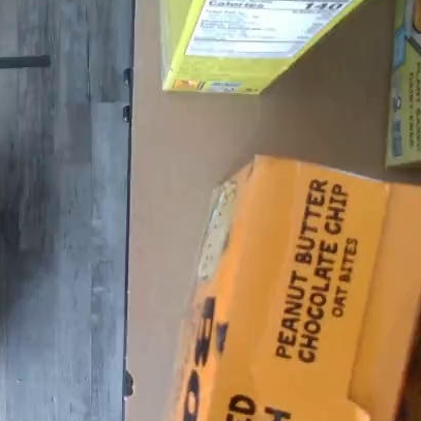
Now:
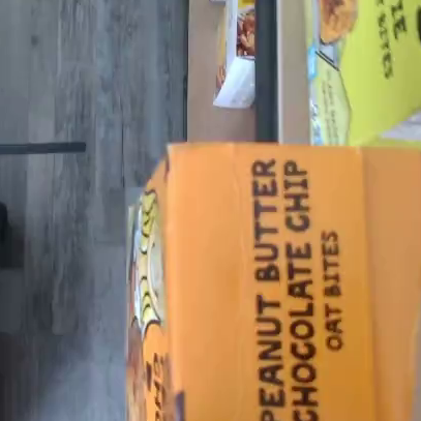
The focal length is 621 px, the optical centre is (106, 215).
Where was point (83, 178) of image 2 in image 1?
[47, 93]
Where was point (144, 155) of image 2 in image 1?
[110, 69]
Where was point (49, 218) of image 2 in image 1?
[14, 136]
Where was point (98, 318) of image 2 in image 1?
[64, 235]
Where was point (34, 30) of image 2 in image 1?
out of view
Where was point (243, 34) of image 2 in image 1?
out of view
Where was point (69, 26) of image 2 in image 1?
out of view
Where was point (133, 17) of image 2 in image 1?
out of view
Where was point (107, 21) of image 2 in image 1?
out of view
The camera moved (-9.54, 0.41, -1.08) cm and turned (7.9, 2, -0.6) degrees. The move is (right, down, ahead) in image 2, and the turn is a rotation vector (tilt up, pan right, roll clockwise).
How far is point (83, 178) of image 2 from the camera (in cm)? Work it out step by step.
In image 1: (47, 93)
Lens distortion: small
Corrected for the turn = (47, 93) rotated by (-7.9, -2, 0.6) degrees = (27, 179)
Disparity in x = 27 - 83 = -56 px
Pixels from centre = 27 - 106 = -79 px
Depth = (focal length * move right - pixels from centre * move ahead) / disparity = (621 * (-9.54) - (-79) * (-1.08)) / (-56) = (-5924.34 - 85.32) / (-56) = -6009.66 / (-56) = 107.3 cm
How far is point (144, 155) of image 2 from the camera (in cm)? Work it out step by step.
In image 1: (110, 69)
Lens distortion: small
Corrected for the turn = (110, 69) rotated by (-7.9, -2, 0.6) degrees = (89, 157)
Disparity in x = 89 - 144 = -55 px
Pixels from centre = 89 - 106 = -17 px
Depth = (focal length * move right - pixels from centre * move ahead) / disparity = (621 * (-9.54) - (-17) * (-1.08)) / (-55) = (-5924.34 - 18.36) / (-55) = -5942.7 / (-55) = 108.0 cm
